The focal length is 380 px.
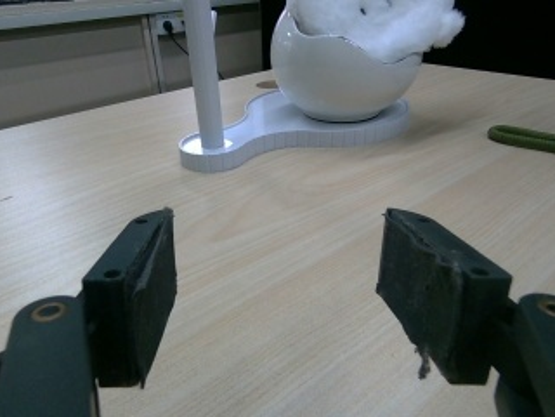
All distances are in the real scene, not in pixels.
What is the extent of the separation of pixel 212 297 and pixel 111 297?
0.381 ft

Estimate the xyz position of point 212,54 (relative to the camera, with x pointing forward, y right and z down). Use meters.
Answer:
(0.276, -0.049, -0.114)

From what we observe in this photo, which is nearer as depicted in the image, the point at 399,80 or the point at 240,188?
the point at 240,188

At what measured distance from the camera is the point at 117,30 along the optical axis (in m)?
1.342

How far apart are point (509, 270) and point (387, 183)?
0.103 metres

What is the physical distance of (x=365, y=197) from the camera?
0.858 feet

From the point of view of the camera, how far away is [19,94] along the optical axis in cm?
123.1

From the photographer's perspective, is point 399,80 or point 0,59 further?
point 0,59

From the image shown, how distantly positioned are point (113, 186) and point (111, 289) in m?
0.237

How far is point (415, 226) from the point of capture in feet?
0.303

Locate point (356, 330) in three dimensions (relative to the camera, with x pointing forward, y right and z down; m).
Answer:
(0.164, 0.033, 0.052)

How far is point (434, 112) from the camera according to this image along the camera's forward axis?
416mm

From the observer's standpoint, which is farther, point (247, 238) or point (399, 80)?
point (399, 80)

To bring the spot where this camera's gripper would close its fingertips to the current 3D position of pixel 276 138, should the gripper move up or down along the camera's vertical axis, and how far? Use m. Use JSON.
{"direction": "up", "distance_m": 0.069}

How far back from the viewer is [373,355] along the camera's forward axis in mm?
153

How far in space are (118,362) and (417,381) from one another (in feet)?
0.379

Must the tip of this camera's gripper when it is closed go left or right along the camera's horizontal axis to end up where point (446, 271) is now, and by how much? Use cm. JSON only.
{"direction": "right", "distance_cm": 3.2}

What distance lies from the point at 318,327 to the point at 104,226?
15.1 cm

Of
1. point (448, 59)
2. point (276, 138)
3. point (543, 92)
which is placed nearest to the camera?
point (276, 138)

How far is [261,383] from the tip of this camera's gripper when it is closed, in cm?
6.5

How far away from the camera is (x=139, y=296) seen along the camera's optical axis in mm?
71

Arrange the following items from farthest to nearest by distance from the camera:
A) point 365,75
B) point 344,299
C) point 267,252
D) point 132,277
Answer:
point 365,75 → point 267,252 → point 344,299 → point 132,277

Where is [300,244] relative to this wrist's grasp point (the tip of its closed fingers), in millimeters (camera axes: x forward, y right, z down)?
(103, 12, 13)

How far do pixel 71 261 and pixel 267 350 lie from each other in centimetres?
12.5

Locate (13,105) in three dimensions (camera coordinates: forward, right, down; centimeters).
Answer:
(123.2, -91.7, -35.8)

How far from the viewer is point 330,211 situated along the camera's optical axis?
0.247 meters

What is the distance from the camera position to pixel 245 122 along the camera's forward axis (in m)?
0.358
